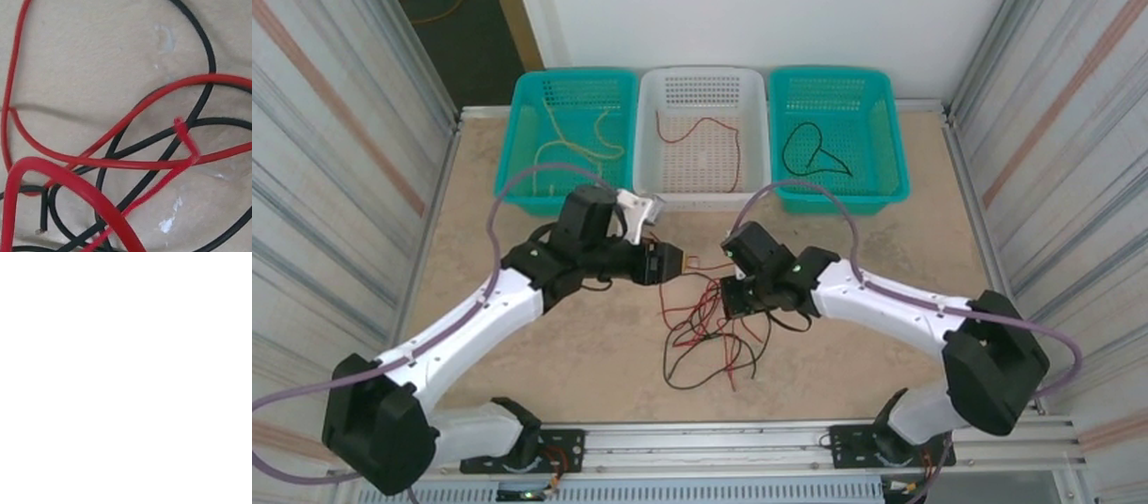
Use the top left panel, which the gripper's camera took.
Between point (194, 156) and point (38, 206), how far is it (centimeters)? 9.0cm
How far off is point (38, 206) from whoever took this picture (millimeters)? 200mm
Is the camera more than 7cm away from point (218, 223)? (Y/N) Y
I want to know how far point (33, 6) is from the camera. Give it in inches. 8.1in
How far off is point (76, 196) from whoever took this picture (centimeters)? 19.2cm
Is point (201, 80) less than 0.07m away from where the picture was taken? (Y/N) N
